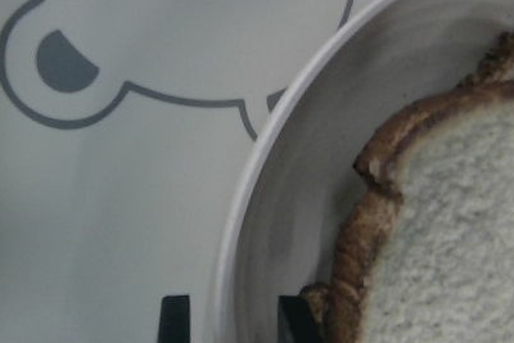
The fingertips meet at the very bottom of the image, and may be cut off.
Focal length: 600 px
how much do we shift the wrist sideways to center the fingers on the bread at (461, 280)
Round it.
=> 6cm right
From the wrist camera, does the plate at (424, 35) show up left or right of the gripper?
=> right
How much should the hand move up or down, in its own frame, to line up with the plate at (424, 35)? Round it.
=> 8cm up
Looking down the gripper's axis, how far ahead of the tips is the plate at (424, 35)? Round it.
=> 4cm
